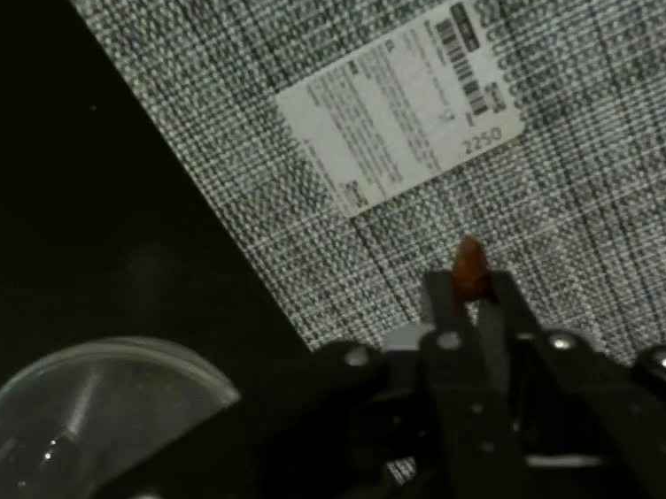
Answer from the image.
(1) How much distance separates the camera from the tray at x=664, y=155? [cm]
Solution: ~20.0 centimeters
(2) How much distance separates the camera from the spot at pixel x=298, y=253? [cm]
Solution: ~21.6 centimeters
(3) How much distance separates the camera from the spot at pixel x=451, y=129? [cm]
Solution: ~19.6 centimeters
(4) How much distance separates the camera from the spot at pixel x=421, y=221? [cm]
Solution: ~21.0 centimeters
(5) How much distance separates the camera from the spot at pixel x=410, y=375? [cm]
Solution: ~12.6 centimeters
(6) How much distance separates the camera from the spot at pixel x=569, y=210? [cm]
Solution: ~20.9 centimeters
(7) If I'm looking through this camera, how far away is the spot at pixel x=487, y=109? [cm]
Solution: ~19.3 centimeters
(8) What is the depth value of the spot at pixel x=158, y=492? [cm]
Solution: ~8.8 centimeters
